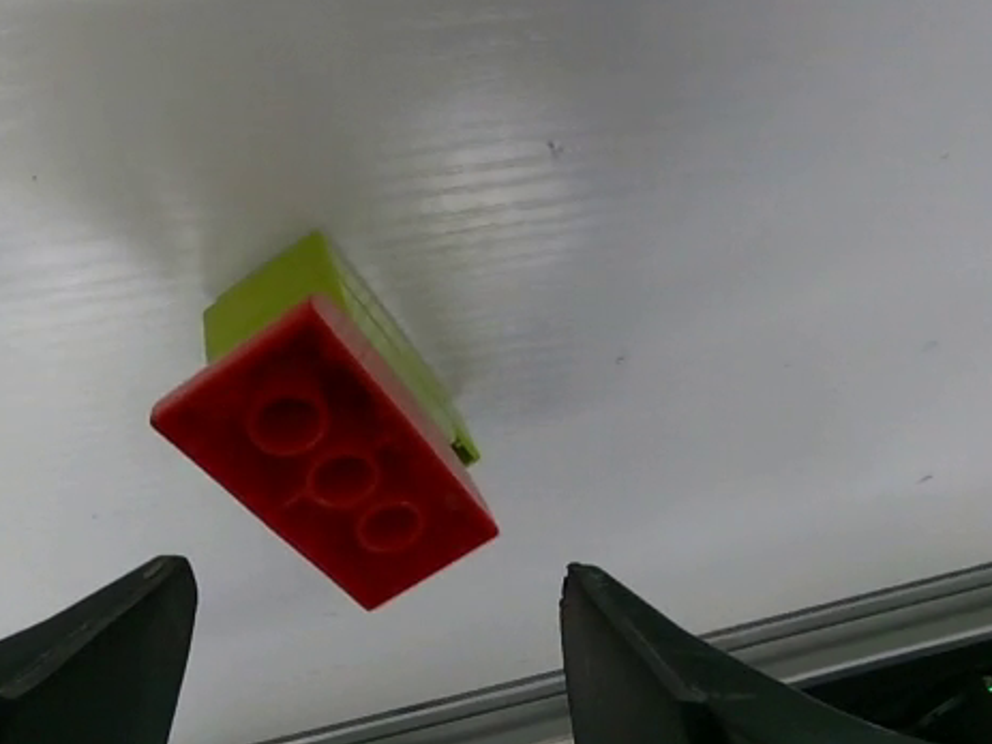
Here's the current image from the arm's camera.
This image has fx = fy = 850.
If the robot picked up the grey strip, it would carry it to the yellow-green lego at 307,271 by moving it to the left in the frame.
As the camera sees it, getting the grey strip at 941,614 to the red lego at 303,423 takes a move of 24.1 cm to the left, 6.4 cm up and 20.7 cm back.
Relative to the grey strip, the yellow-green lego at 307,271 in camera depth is closer.
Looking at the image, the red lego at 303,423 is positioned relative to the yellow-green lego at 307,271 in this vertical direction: down.
